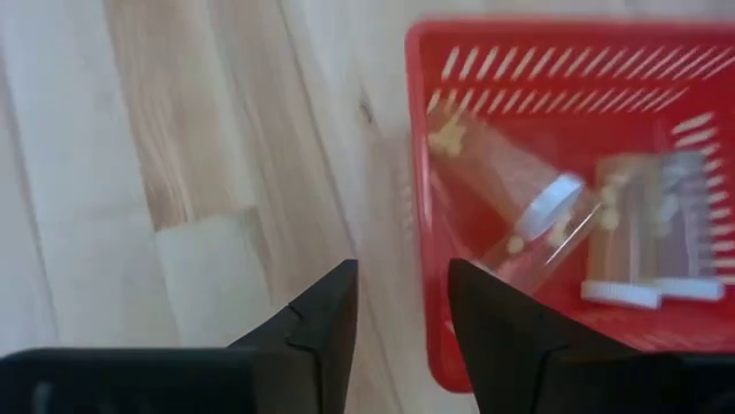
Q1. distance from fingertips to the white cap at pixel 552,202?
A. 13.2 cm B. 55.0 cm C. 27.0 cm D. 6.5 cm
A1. D

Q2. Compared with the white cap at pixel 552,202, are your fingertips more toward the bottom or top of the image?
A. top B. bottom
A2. B

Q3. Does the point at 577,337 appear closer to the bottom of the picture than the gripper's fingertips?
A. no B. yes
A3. B

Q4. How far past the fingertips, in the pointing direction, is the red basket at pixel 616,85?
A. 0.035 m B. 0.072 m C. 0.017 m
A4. B

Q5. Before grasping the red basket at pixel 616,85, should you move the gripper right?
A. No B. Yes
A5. B

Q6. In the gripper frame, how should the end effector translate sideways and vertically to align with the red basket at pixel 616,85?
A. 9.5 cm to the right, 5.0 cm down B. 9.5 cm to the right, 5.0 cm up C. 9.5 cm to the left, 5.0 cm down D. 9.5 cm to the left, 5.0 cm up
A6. B

